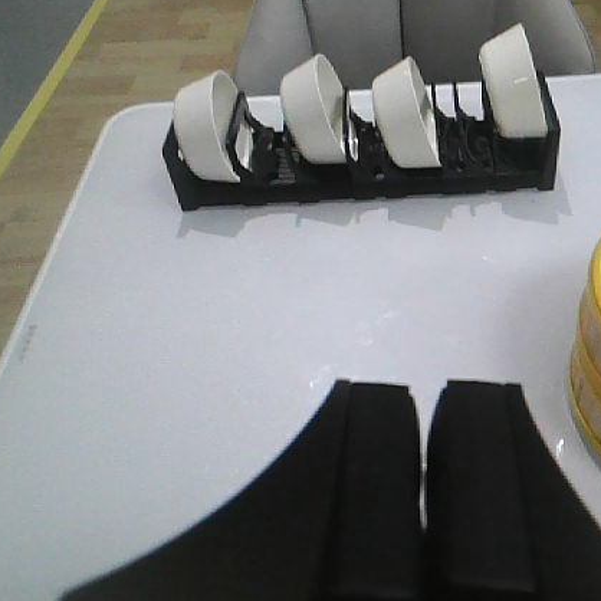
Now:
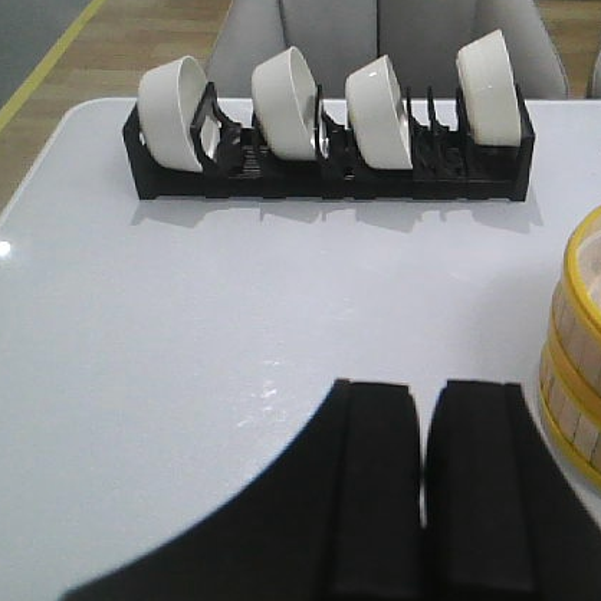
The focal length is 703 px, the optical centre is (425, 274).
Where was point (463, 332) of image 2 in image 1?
[496, 331]
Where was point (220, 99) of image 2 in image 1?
[251, 103]
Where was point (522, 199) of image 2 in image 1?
[550, 187]
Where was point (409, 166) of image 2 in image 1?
[437, 163]
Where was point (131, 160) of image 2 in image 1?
[172, 176]
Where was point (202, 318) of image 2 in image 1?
[249, 329]
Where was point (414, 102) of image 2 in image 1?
[440, 92]
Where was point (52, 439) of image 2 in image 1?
[125, 454]
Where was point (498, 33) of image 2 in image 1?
[518, 27]
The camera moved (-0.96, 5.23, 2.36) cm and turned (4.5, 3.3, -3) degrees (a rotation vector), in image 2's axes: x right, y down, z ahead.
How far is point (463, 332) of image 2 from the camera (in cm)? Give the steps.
Same point in image 1: (496, 331)
Lens distortion: small
Corrected for the turn = (496, 331) rotated by (-4.5, -3.3, 3) degrees = (451, 389)
Shift in y = 389 - 332 = 57 px
Pixels from centre = 389 - 274 = 115 px
Depth = (focal length * move down - pixels from centre * move ahead) / shift = (703 * 5.23 - 115 * 2.36) / 57 = (3676.69 - 271.4) / 57 = 3405.29 / 57 = 59.7 cm
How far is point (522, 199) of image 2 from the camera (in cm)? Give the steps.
Same point in image 1: (550, 187)
Lens distortion: small
Corrected for the turn = (550, 187) rotated by (-4.5, -3.3, 3) degrees = (511, 249)
Shift in y = 249 - 199 = 50 px
Pixels from centre = 249 - 274 = -25 px
Depth = (focal length * move down - pixels from centre * move ahead) / shift = (703 * 5.23 - (-25) * 2.36) / 50 = (3676.69 - (-59)) / 50 = 3735.69 / 50 = 74.7 cm
